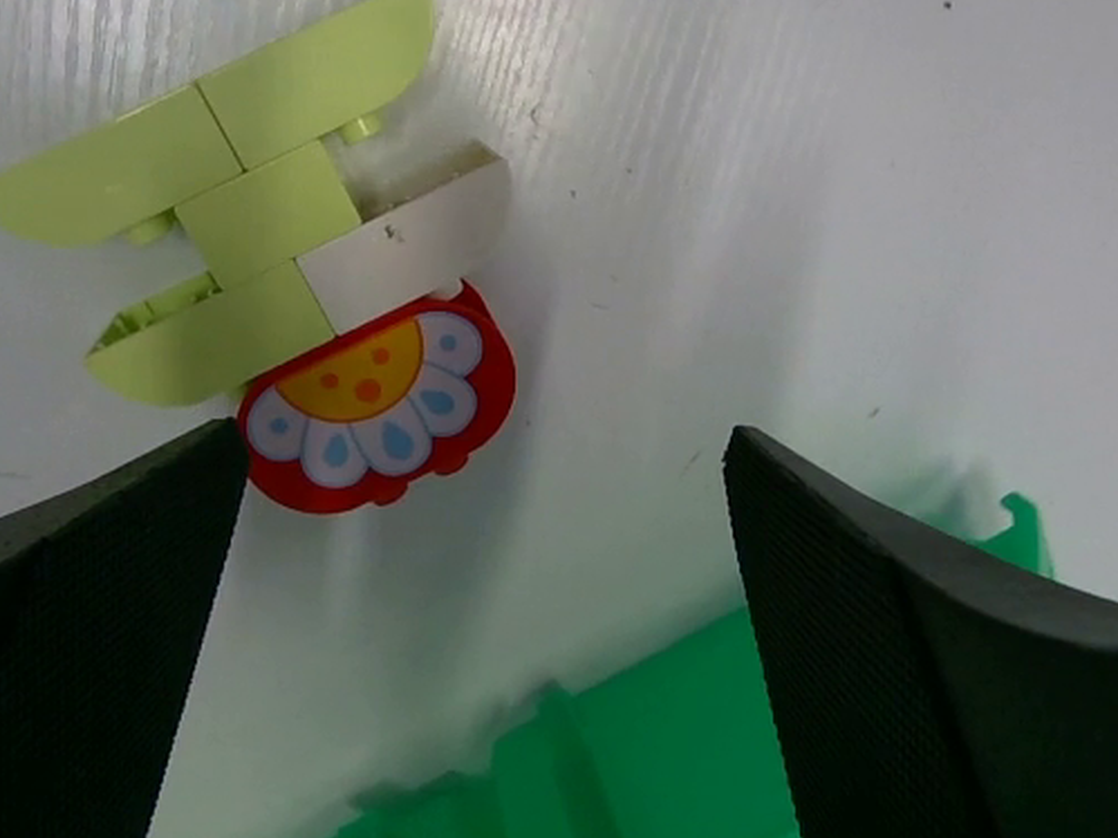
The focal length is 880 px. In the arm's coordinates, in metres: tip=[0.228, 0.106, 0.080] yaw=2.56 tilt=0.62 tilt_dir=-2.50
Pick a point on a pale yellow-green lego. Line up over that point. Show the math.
Pale yellow-green lego: at (285, 207)
Spot straight below the gripper: (441, 359)
Offset right in the image ≈ -0.031 m
Offset up in the image ≈ 0.034 m
Image right, in the arm's axes = (cos(yaw), sin(yaw)) = (cos(2.56), sin(2.56)) = (-0.836, 0.549)
Image up, in the arm's axes = (-sin(yaw), cos(yaw)) = (-0.549, -0.836)
Move = offset right × image right + offset up × image up = -0.031 × (-0.836, 0.549) + 0.034 × (-0.549, -0.836) = (0.007, -0.045) m
Goal = tip + move = (0.228, 0.106) + (0.007, -0.045) = (0.235, 0.061) m
Length of the move = √(0.007² + (-0.045)²) = 0.046 m
Lined up before the move (within 0.02 m)? 0.046 ≥ 0.02, so no
